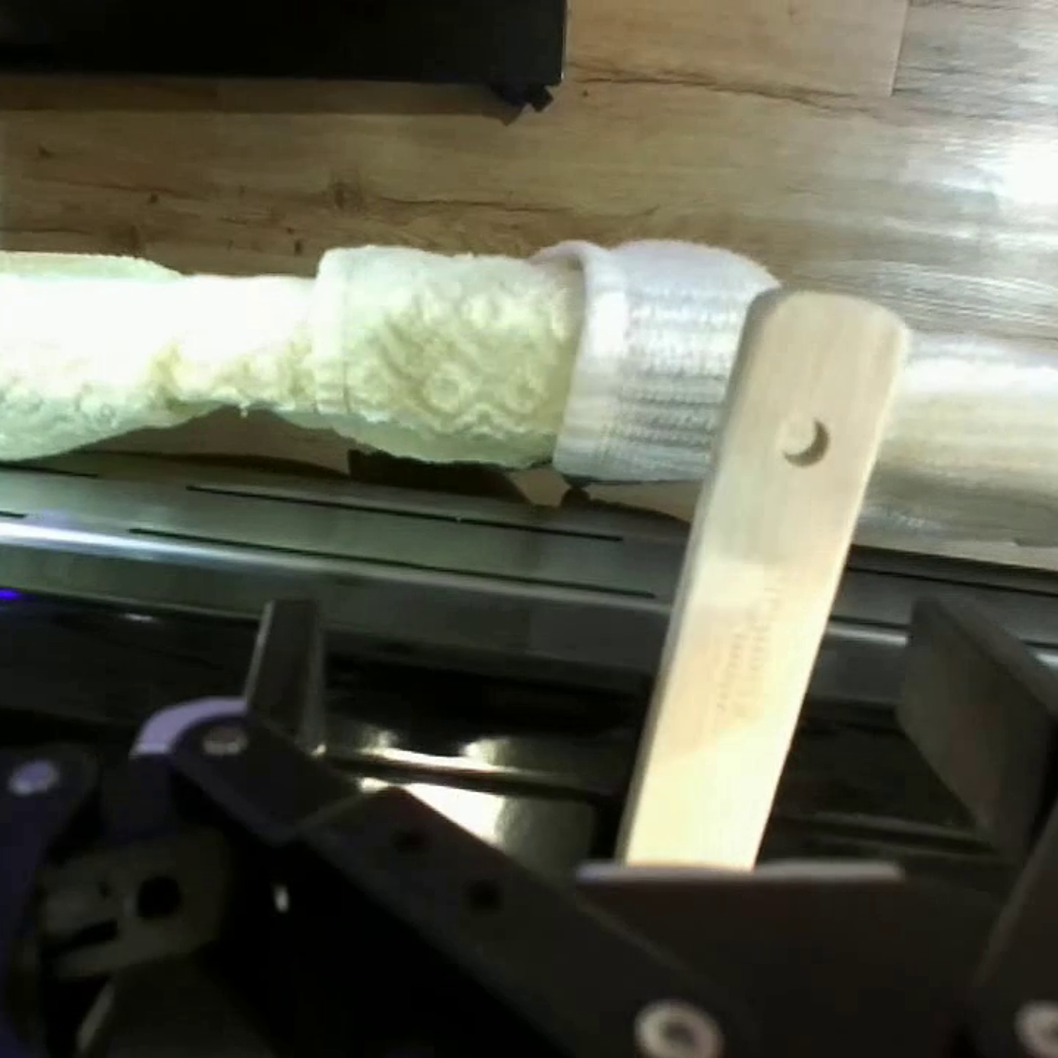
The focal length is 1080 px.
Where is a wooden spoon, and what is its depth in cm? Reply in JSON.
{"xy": [764, 588], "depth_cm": 18.1}
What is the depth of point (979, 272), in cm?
105.9
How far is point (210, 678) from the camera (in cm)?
21.1
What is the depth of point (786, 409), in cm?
17.0
